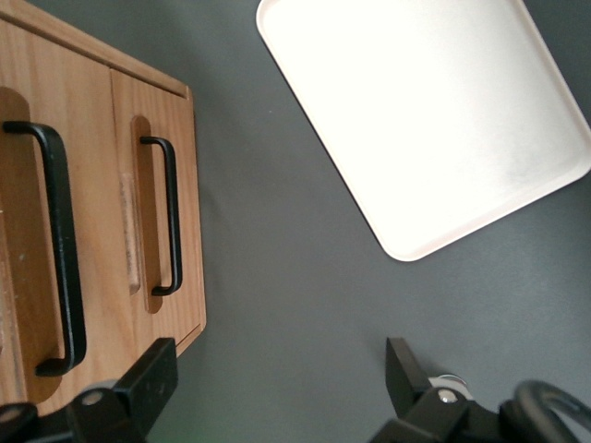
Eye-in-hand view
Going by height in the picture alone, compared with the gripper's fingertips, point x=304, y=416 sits lower.
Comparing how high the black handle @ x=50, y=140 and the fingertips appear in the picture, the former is higher.
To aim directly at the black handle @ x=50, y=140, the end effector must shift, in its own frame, up.
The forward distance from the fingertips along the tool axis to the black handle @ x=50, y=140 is 8 centimeters.
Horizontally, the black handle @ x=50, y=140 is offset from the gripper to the left.
